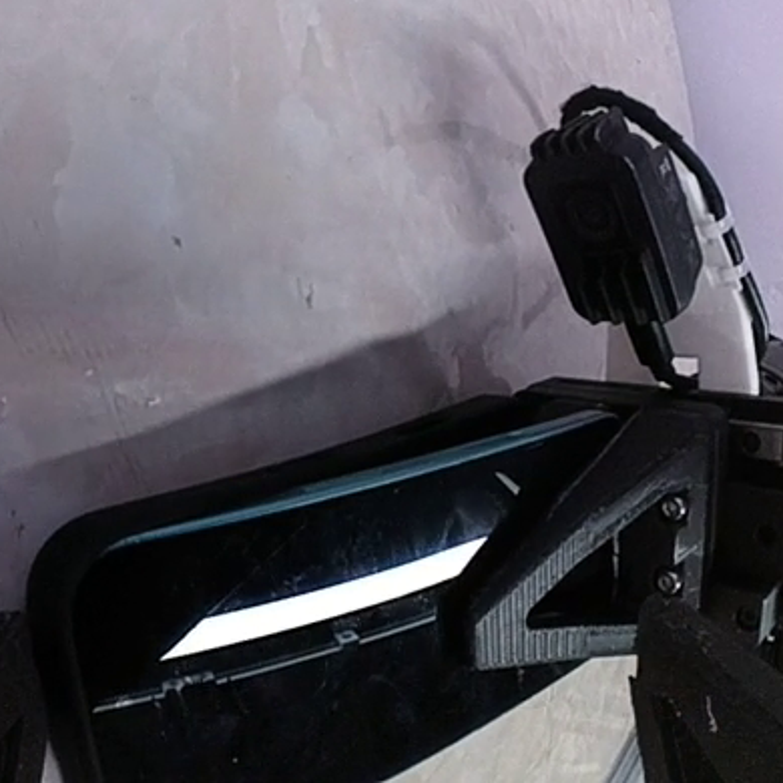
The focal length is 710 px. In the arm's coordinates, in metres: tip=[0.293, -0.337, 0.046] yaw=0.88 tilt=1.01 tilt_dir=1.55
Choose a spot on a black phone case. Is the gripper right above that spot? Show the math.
Black phone case: at (85, 603)
Going straight down, the gripper lands at: (229, 621)
Gap right in the picture ≈ -0.024 m
Gap up in the picture ≈ 0.006 m
Picture right, in the arm's axes = (cos(yaw), sin(yaw)) = (cos(0.88), sin(0.88)) = (0.637, 0.771)
Picture up, in the arm's axes = (-sin(yaw), cos(yaw)) = (-0.771, 0.637)
Move = gap right × picture right + gap up × picture up = -0.024 × (0.637, 0.771) + 0.006 × (-0.771, 0.637) = (-0.020, -0.015) m
Goal = tip + move = (0.293, -0.337) + (-0.020, -0.015) = (0.273, -0.352) m
Distance to move = √((-0.020)² + (-0.015)²) = 0.025 m
Lined up (within 0.02 m)? 0.025 ≥ 0.02, so no
